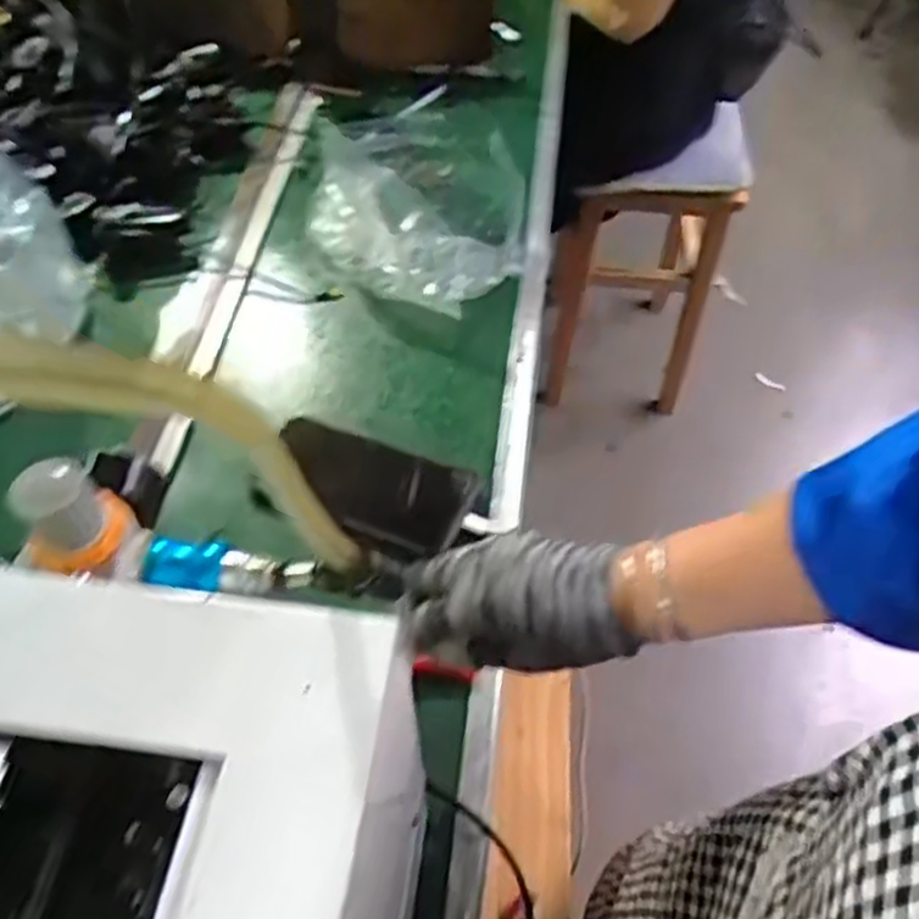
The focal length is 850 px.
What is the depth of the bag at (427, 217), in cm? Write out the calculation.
Endpoints: (439, 86), (439, 313)
Real span ≈ 21.0 cm
Apparent span = 313 - 86 = 227 px
Depth = focal length * real span / apparent span = 850 * 21.0 / 227 = 78.6 cm
